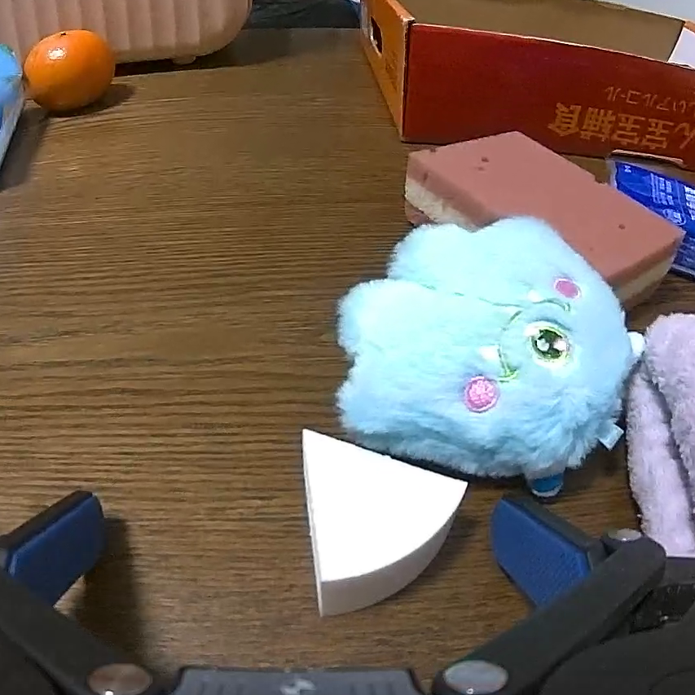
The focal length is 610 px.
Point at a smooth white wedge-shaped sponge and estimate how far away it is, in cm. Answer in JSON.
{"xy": [377, 513], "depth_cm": 13.5}
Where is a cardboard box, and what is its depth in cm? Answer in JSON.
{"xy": [581, 76], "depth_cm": 28.7}
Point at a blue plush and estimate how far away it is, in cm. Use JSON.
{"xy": [490, 355], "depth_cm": 15.1}
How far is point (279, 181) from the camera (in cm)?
29.1
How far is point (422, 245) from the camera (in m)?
0.188
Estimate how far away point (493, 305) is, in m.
0.163
